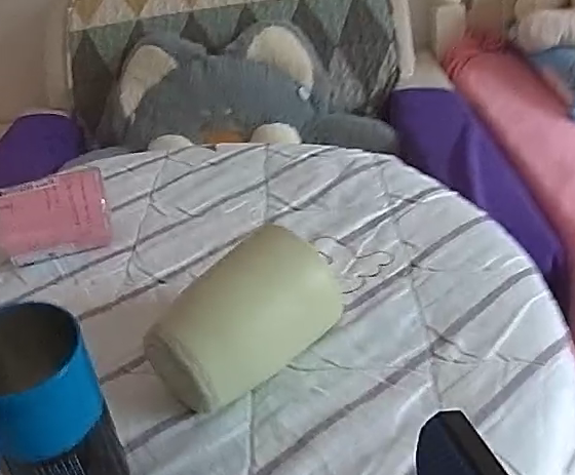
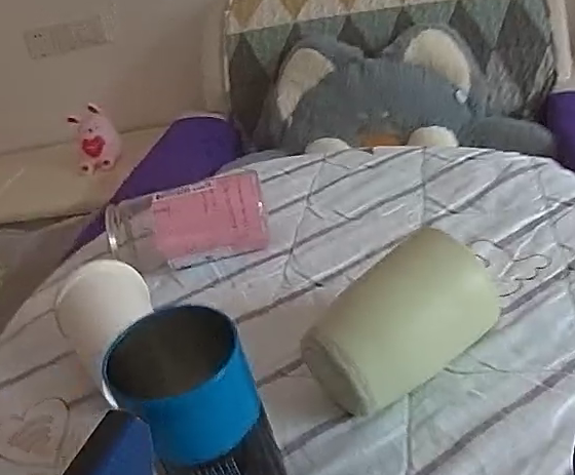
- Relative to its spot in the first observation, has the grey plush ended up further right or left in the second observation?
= right
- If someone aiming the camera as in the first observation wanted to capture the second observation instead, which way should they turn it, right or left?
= left
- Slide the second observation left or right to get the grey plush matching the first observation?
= left
